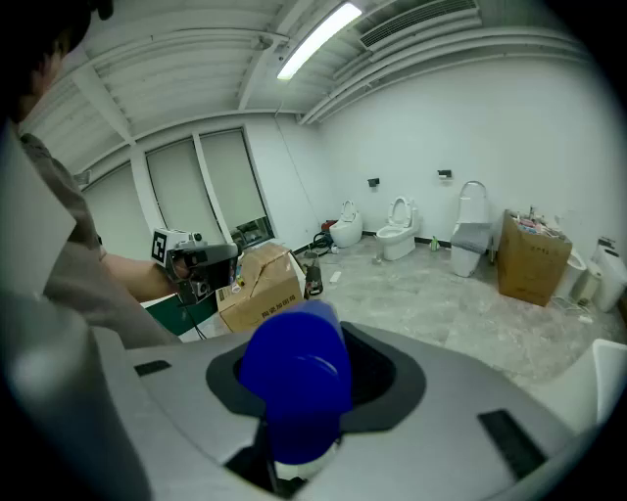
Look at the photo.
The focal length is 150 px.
Q1. Identify the one closer to the camera: the spot at (413, 319) or the spot at (414, 159).
A1. The spot at (413, 319).

Q2. If I'm looking through this camera, how far away is the spot at (409, 191)? (in feet)
A2. 6.3 ft.

Q3. Estimate how far from the lens the spot at (350, 295) is. (in feet)
A3. 4.9 ft.

Q4. What is the distance between the spot at (413, 319) and the spot at (414, 159), measured point to point? (in feet)
A4. 6.6 ft.

Q5. Report the depth value at the spot at (313, 166). (in feet)
A5. 8.9 ft.

Q6. What is the depth value of the spot at (299, 158)? (in feet)
A6. 8.2 ft.

Q7. If I'm looking through this camera, how far away is the spot at (250, 190)? (in feet)
A7. 7.4 ft.

Q8. how far away is the spot at (409, 191) from the spot at (299, 158)
(in feet)
A8. 6.5 ft.

